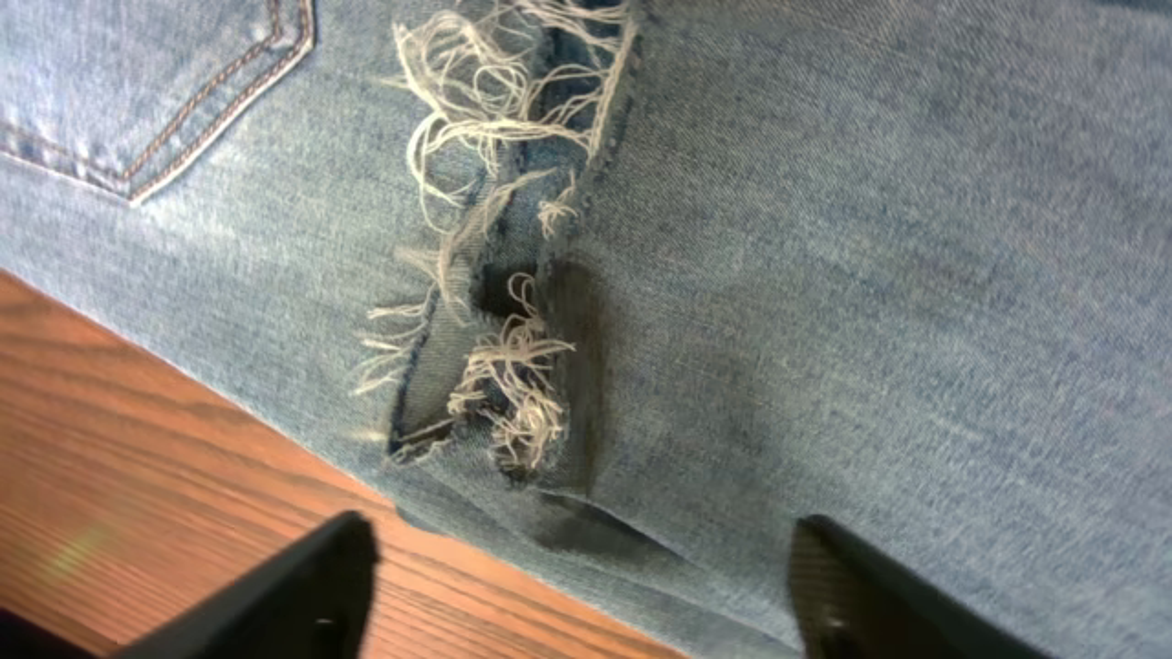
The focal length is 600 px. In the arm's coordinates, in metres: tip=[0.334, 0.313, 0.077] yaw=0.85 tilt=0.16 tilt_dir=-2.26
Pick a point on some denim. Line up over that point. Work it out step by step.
Denim: pixel (852, 273)
Going straight down, the gripper lands at: (628, 332)
Error right in the image ≈ 0.056 m
Error up in the image ≈ 0.021 m
Image right, in the arm's axes = (cos(yaw), sin(yaw)) = (cos(0.85), sin(0.85)) = (0.660, 0.751)
Image up, in the arm's axes = (-sin(yaw), cos(yaw)) = (-0.751, 0.660)
Move = error right × image right + error up × image up = 0.056 × (0.660, 0.751) + 0.021 × (-0.751, 0.660) = (0.021, 0.056) m
New position = tip + move = (0.334, 0.313) + (0.021, 0.056) = (0.355, 0.369) m
Length of the move = √(0.021² + 0.056²) = 0.060 m
Lined up before the move (within 0.02 m)? 0.060 ≥ 0.02, so no
